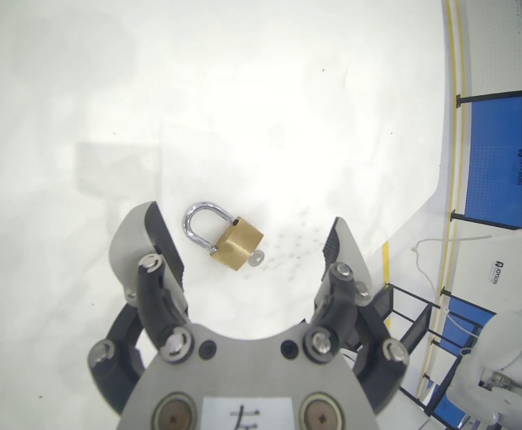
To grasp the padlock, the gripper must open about four centimetres.
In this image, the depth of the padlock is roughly seventeen centimetres.
